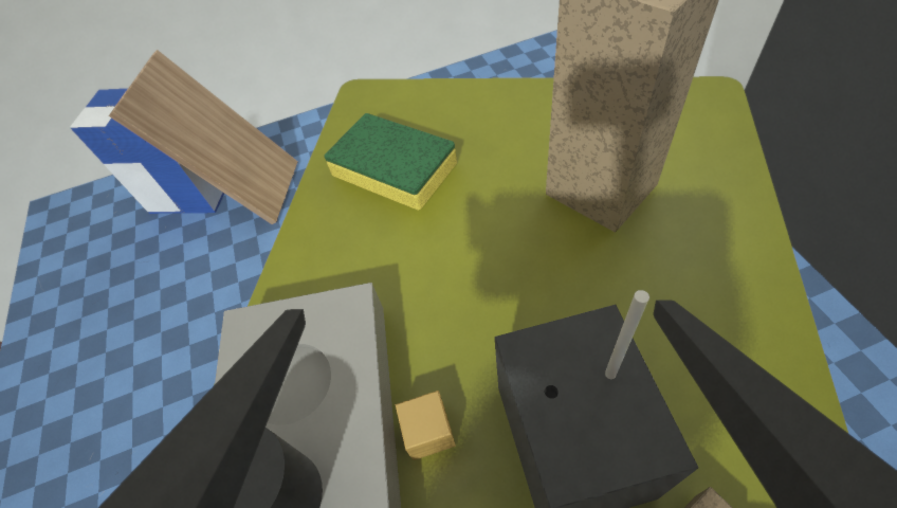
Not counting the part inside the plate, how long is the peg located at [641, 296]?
about 2.7 inches
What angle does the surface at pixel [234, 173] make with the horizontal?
about 60 deg
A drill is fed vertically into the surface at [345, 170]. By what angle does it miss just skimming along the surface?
about 1 deg
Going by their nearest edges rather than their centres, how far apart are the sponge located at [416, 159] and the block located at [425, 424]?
about 6.1 inches
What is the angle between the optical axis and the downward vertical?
about 36 deg
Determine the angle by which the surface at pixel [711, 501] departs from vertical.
about 90 deg
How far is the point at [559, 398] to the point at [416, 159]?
about 9.1 inches
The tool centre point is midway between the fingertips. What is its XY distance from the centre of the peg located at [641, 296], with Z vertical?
about 2.2 inches
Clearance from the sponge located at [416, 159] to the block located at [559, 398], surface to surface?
about 6.1 inches
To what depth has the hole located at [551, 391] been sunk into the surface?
about 0.3 inches
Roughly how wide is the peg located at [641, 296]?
about 0.2 inches
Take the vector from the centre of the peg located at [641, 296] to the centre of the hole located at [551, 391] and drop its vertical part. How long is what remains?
about 1.1 inches
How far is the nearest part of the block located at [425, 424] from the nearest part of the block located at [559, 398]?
about 1.3 inches
